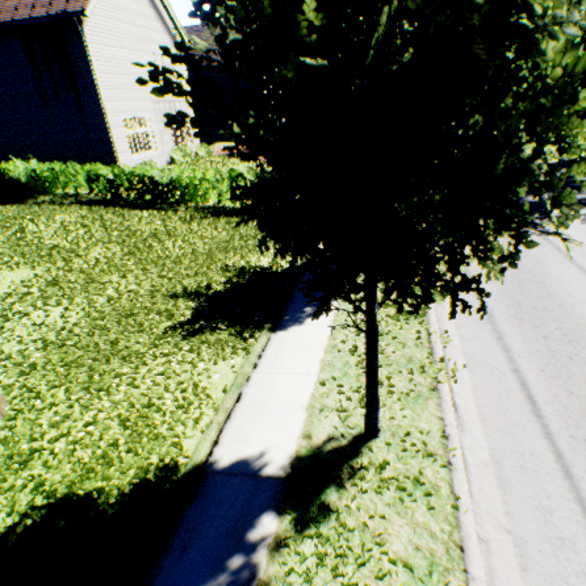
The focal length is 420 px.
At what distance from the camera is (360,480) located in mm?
4807

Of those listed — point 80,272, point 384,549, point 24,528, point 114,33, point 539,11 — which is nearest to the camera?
point 539,11

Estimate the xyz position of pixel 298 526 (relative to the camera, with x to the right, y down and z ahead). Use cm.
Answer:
(7, 250, 428)

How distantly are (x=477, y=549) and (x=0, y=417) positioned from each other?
6.67 meters

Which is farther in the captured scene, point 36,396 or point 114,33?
point 114,33

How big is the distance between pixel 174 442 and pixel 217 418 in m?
0.69

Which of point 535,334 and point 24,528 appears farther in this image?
point 535,334

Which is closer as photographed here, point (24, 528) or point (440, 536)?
point (440, 536)

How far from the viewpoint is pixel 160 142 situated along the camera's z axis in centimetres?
2637

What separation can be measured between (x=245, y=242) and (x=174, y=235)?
95.4 inches

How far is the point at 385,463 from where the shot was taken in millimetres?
5008

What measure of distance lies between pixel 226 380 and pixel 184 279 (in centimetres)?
479

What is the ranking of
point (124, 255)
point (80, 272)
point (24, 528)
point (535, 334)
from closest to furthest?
point (24, 528) < point (535, 334) < point (80, 272) < point (124, 255)

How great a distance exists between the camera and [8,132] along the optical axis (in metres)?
23.1

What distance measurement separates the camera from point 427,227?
314 centimetres

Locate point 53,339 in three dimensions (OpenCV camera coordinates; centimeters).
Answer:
(-471, 96, 843)

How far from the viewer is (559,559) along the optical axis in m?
3.81

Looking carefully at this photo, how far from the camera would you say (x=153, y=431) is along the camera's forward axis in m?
6.05

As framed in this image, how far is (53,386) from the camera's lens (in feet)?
23.0

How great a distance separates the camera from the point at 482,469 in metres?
4.92

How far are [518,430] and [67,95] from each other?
24122 mm

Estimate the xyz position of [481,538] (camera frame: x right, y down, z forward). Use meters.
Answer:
(1.98, 2.58, 4.11)

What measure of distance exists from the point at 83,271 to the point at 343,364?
25.9 ft
